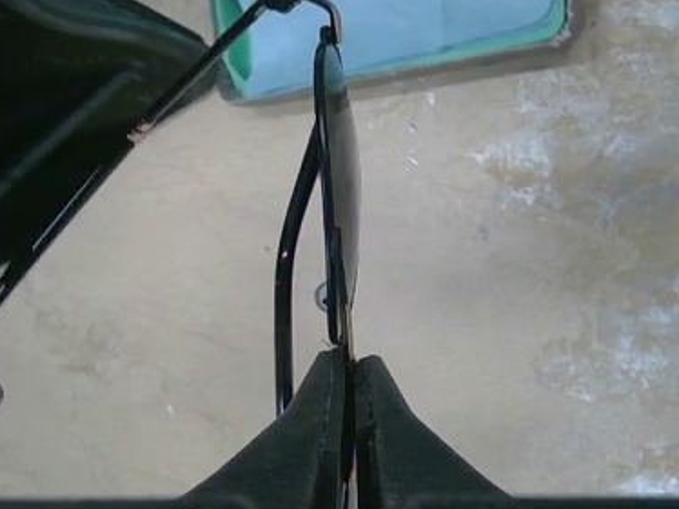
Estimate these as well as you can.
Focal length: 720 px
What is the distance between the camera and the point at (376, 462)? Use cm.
About 8.5 centimetres.
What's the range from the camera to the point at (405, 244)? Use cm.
30.5 centimetres, roughly.
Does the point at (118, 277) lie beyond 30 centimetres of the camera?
Yes.
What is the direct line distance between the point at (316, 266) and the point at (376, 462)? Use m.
Straight line: 0.252 metres.
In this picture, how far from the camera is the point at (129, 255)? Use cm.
Estimated at 40.5 centimetres.
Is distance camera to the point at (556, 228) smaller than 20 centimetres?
No.
